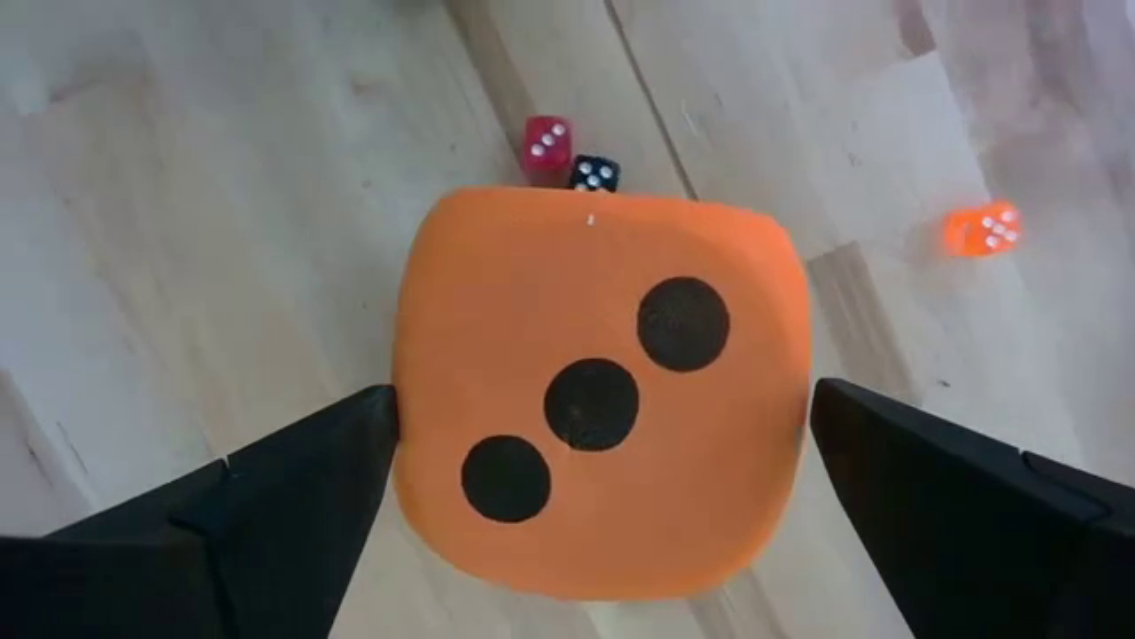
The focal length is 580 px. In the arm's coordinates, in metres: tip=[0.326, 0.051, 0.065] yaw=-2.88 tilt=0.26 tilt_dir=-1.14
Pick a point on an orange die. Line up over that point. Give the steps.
Orange die: pixel (603, 418)
Going straight down, the gripper lands at: (621, 416)
Gap right in the image ≈ -0.003 m
Gap up in the image ≈ 0.001 m
Image right, in the arm's axes = (cos(yaw), sin(yaw)) = (cos(-2.88), sin(-2.88)) = (-0.966, -0.259)
Image up, in the arm's axes = (-sin(yaw), cos(yaw)) = (0.259, -0.966)
Move = gap right * image right + gap up * image up = -0.003 * (-0.966, -0.259) + 0.001 * (0.259, -0.966) = (0.003, 0.000) m
New position = tip + move = (0.326, 0.051) + (0.003, 0.000) = (0.329, 0.051) m
Length of the move = sqrt(0.003^2 + 0.000^2) = 0.003 m
Lined up to begin with (within 0.02 m)? 0.003 < 0.02, so yes
